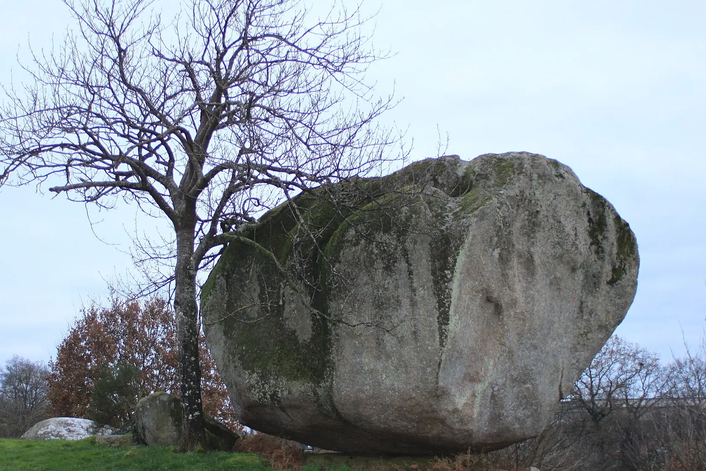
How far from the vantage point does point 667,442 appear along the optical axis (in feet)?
70.4

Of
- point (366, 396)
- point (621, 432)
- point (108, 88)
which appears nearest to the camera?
point (366, 396)

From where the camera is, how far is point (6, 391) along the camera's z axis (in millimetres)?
48608

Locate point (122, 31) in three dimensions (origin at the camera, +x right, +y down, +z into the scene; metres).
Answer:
(-5.25, -4.63, 15.88)

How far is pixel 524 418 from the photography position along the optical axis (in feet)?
45.3

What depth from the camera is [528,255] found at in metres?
13.8

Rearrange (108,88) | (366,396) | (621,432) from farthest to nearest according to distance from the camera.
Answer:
(621,432) → (108,88) → (366,396)

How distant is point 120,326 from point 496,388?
24.9 m

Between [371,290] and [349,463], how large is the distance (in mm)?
3875

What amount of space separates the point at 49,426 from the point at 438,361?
617 inches

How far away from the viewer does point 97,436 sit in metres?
17.5

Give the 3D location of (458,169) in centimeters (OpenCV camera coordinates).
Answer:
(224, -140, 1505)

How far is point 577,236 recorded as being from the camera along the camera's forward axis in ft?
46.6

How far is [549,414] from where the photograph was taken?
1423 cm

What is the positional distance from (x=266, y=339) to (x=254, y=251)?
210cm

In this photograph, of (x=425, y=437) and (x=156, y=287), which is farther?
(x=156, y=287)

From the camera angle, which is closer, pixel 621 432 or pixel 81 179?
pixel 81 179

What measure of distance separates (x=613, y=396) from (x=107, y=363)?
26016mm

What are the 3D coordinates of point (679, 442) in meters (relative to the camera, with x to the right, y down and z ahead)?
(8.26, 5.23, 18.21)

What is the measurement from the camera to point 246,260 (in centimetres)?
1572

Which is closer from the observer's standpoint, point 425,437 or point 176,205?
point 425,437

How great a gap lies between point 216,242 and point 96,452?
17.8 feet

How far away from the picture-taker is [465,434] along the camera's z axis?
13.3 meters
